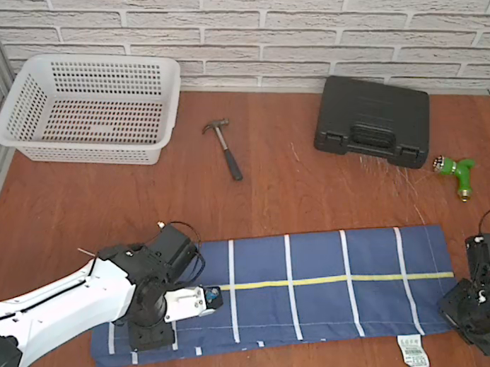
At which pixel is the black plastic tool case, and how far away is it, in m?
(360, 119), 1.114 m
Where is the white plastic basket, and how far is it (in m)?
(72, 107), 1.190 m
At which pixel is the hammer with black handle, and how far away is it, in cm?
(218, 125), 115.0 cm
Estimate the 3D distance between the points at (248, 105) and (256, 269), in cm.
42.1
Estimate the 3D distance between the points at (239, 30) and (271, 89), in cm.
18.9
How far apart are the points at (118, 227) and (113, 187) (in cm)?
9.9
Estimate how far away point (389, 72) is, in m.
1.23
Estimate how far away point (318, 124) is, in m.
1.13
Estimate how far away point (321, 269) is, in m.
0.93
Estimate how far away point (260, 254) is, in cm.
95.4
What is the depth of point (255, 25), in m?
1.13
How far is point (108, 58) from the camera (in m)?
1.18
